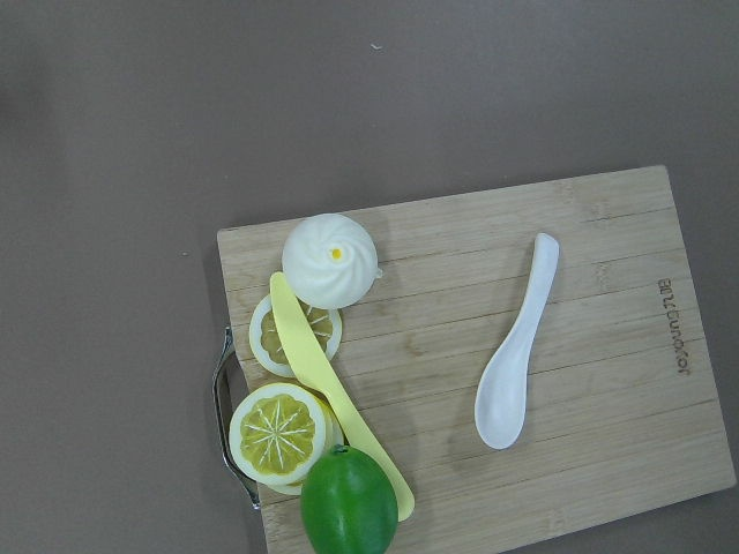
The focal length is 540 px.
1. distance camera the surface at (432, 412)
Measure in mm.
~353 mm
2. distance camera the surface at (301, 516)
Measure in mm.
~309 mm
3. distance camera the surface at (601, 371)
Measure in mm.
~376 mm
4. distance camera the surface at (654, 369)
Measure in mm.
~382 mm
5. distance camera the surface at (194, 463)
Measure in mm.
~338 mm
6. distance camera the surface at (644, 274)
Measure in mm.
~390 mm
